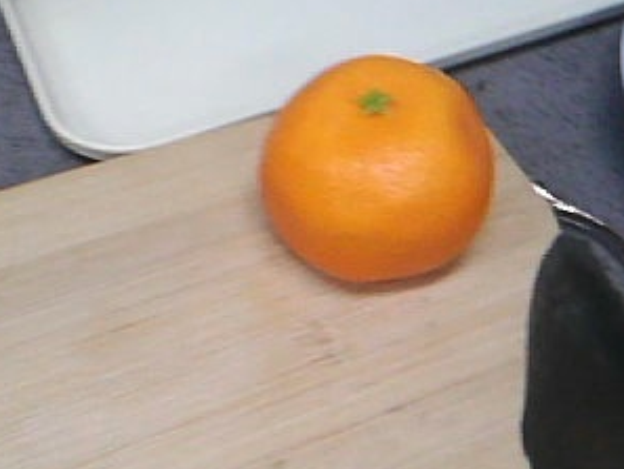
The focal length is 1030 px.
Q1. Pixel x=351, y=453 — depth? No need to be exact. Spell it out.
A1. Thirty centimetres

Q2. In this picture, how far from the camera is pixel x=469, y=226? No need to be exact. Spell it out.
A2. Thirty-two centimetres

Q3. the camera and pixel x=433, y=459 less than 40 centimetres apart? Write 1 for yes and 0 for no.
A3. 1

Q4. For this image, determine the depth of pixel x=80, y=181. No need to be exact. Spell it out.
A4. Thirty-six centimetres

Q5. What depth would a depth sensor at the camera report for pixel x=475, y=427? No need to be exact. Spell it out.
A5. Thirty-one centimetres

Q6. Taking 10 centimetres as the threshold, is pixel x=299, y=322 beyond it from the camera? Write 1 for yes and 0 for no.
A6. 1

Q7. Guess how far pixel x=370, y=343 is from the lens. No need to be exact. Spell it out.
A7. Thirty-three centimetres

